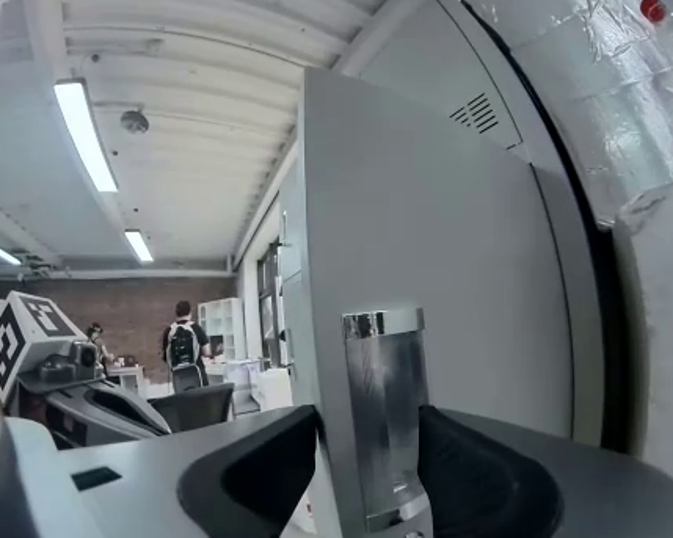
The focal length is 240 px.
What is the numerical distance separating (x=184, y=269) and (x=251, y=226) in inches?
74.32

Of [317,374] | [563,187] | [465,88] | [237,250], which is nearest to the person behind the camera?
[317,374]

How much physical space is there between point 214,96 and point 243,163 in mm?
807

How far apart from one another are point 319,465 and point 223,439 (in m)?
0.051

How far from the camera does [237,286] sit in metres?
4.155

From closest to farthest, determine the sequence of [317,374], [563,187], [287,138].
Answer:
1. [317,374]
2. [563,187]
3. [287,138]

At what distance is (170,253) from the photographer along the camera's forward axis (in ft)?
13.000

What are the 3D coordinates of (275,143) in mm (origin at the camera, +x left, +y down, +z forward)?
(579, -1160, 2084)

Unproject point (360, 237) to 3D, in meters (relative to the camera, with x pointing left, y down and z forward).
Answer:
(-0.011, -0.015, 0.108)

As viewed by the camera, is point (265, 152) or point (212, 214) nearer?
point (265, 152)

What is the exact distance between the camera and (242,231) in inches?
143.58

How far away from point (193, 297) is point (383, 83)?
15.209ft

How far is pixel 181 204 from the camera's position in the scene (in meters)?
2.727

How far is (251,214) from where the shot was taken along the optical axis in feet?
10.250

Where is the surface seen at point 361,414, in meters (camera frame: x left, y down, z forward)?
(-0.010, 0.063, 0.091)

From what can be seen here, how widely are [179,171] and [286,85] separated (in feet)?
4.697

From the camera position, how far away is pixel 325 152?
114 millimetres

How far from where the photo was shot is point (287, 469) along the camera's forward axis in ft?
0.217

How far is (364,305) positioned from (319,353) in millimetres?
29

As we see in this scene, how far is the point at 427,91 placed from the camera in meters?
0.337

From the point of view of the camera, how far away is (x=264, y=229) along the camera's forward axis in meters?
3.054

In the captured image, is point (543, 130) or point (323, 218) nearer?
point (323, 218)

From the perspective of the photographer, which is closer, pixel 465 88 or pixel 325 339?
pixel 325 339
